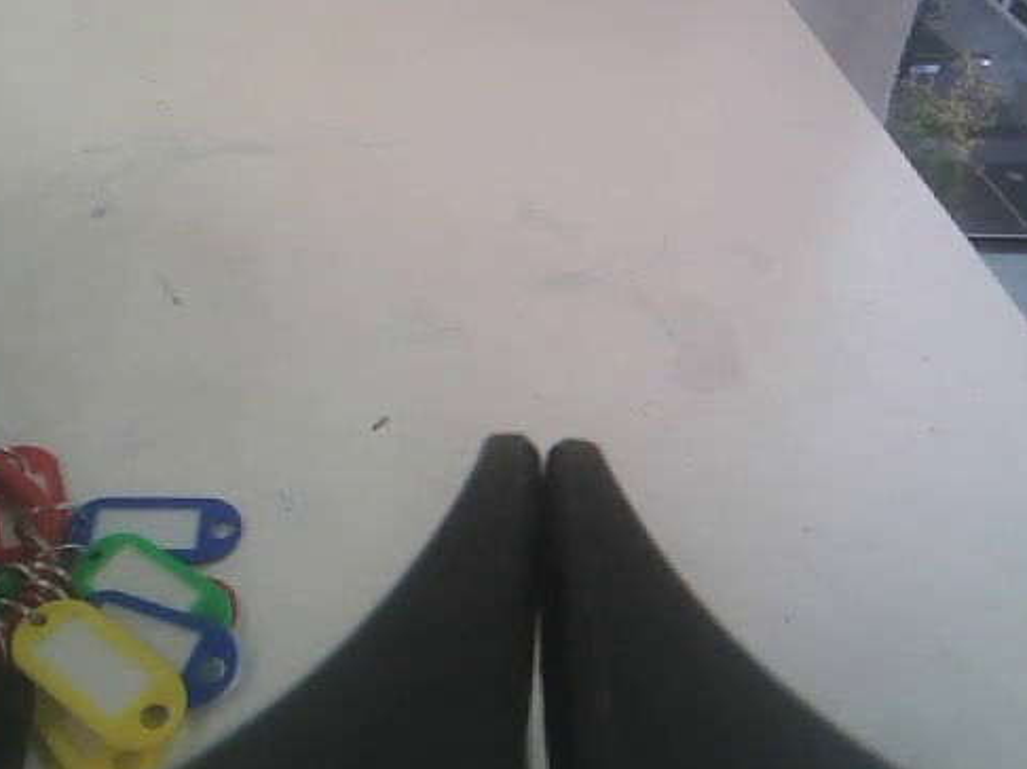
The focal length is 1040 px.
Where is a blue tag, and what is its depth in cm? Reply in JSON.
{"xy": [195, 529], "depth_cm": 30.6}
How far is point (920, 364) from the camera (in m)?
0.398
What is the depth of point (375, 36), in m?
0.604
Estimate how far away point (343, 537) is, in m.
0.308
